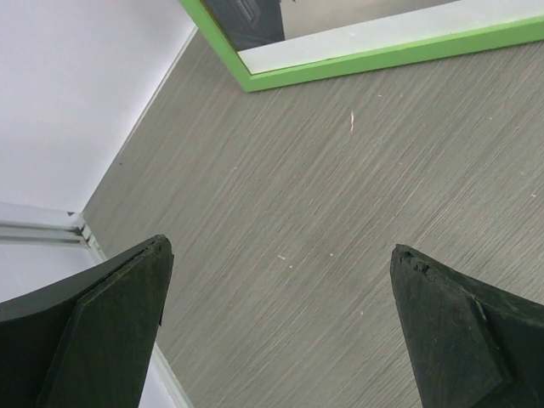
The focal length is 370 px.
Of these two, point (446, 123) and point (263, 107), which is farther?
point (263, 107)

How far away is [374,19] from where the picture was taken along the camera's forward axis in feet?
1.23

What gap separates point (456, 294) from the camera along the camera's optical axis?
0.294ft

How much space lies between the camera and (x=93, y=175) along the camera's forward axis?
0.69 meters

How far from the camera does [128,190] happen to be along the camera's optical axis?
2.091ft

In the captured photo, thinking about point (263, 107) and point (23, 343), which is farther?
point (263, 107)

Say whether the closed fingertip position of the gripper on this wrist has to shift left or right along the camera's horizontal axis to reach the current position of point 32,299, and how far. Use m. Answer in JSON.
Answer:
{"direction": "left", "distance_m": 0.059}

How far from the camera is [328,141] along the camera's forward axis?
0.45m

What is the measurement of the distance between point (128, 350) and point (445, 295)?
0.09 meters

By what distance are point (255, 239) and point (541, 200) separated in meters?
0.32

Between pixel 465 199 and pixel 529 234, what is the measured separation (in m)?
0.06

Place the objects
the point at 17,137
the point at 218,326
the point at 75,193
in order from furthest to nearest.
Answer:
the point at 75,193
the point at 17,137
the point at 218,326

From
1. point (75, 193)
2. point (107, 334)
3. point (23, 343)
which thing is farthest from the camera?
point (75, 193)

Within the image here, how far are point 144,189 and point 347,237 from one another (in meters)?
0.36

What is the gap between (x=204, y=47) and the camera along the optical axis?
0.59 metres

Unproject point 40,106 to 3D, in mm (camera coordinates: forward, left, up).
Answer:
(563, 348, 146)

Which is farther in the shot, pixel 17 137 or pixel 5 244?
pixel 5 244

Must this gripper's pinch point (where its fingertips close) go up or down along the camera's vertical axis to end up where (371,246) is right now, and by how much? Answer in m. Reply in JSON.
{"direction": "down", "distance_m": 0.029}

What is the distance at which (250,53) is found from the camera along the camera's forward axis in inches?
17.96

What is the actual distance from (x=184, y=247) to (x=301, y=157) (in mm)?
224

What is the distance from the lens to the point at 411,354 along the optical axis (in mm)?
121

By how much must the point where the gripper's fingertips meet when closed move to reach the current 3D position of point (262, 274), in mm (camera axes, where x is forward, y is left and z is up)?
(323, 16, -71)

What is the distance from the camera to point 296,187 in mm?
462

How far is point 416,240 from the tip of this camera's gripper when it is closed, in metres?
0.27

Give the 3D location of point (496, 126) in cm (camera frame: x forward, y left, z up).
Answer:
(34.9, -22.2, 7.7)

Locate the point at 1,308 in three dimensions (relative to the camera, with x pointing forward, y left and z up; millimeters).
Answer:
(81, 59, -23)

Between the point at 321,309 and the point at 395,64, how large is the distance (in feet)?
0.96
